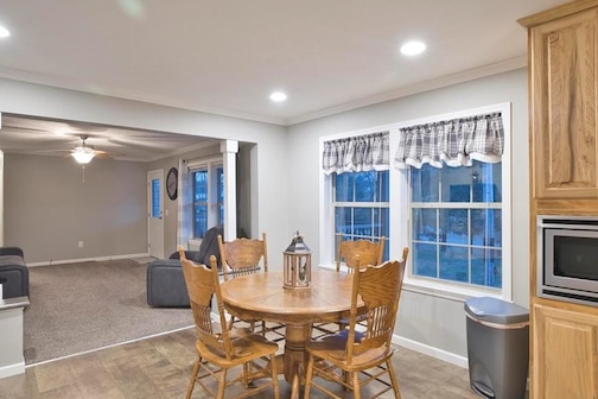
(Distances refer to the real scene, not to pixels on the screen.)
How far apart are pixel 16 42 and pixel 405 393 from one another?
11.7ft

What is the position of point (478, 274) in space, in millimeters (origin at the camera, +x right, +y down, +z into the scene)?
(1534, 646, 3255)

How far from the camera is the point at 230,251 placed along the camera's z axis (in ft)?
11.1

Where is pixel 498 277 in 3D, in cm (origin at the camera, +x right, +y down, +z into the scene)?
(164, 64, 313)

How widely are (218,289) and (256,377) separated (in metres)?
0.85

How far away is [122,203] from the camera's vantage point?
28.8 feet

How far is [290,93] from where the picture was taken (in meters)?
3.67

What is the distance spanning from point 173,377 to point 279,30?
8.67 ft

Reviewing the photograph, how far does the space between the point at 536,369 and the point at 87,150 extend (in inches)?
236

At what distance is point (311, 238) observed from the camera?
459 centimetres

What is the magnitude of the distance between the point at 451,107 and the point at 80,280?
6319 mm

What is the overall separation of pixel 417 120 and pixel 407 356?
2.13 meters

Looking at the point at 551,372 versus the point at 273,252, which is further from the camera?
the point at 273,252

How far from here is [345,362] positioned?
6.97 feet

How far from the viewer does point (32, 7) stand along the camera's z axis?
2.00 metres

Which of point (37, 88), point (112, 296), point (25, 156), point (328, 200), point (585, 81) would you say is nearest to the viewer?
point (585, 81)

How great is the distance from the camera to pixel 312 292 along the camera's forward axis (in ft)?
8.32

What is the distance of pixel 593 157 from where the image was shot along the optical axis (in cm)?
195

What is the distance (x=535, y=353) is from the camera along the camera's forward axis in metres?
2.11

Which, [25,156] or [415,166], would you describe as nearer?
[415,166]

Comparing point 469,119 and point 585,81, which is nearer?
point 585,81

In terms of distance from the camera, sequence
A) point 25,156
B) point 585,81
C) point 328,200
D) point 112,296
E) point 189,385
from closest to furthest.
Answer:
point 585,81
point 189,385
point 328,200
point 112,296
point 25,156

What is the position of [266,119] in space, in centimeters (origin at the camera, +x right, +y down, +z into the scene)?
(-41, -99, 467)
